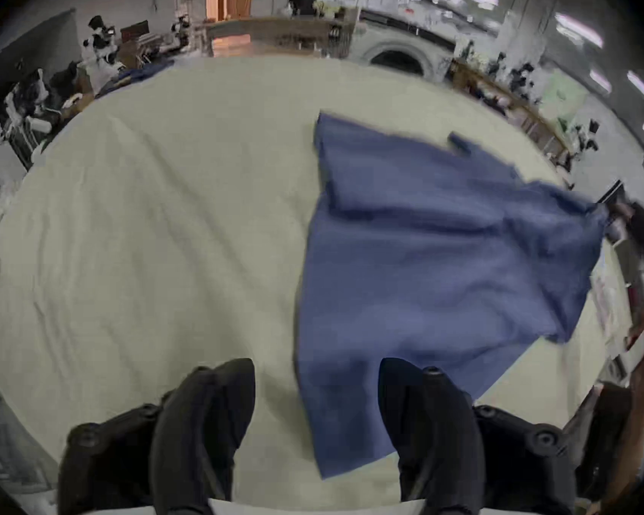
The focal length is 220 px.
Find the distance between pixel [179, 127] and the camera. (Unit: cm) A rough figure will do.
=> Approx. 22 cm.
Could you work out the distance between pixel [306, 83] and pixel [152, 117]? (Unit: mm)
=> Approx. 290 mm.
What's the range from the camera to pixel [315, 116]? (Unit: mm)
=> Approx. 261 mm.
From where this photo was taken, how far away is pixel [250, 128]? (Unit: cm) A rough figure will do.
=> Approx. 23 cm.
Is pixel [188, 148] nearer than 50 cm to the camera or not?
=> Yes.
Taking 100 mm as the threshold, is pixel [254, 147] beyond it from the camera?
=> Yes.
